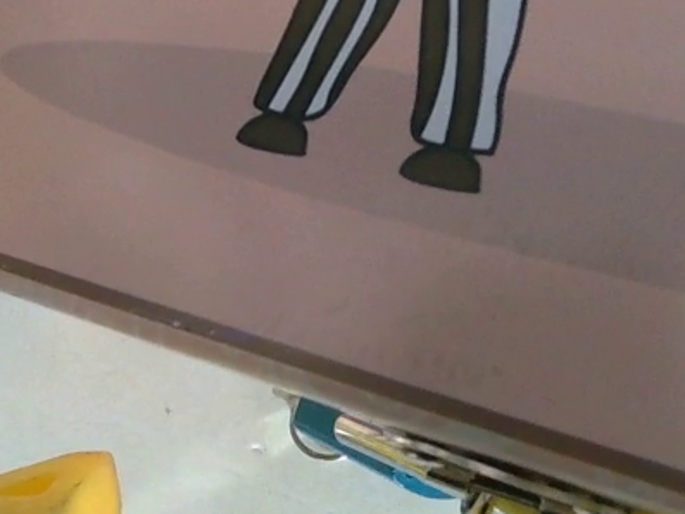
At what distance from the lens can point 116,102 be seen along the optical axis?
2.55 inches

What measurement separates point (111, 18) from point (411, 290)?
1.58 inches

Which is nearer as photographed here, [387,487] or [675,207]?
[675,207]

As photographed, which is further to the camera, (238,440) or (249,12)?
(238,440)

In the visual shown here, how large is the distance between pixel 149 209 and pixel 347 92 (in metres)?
0.02

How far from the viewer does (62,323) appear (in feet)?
0.51

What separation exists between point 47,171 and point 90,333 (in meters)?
0.10

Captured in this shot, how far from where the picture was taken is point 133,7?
0.215 ft

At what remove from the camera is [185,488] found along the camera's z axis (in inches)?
5.59

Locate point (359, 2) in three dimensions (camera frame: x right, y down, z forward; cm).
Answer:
(0.2, -2.4, 6.2)

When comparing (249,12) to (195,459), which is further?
(195,459)

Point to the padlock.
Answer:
(385,457)

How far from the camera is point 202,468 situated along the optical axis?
0.14 m

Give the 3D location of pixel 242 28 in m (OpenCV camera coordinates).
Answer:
(-0.010, -0.022, 0.064)

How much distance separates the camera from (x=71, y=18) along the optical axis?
66 mm

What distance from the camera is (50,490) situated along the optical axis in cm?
7.5

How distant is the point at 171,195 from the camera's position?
0.207 ft
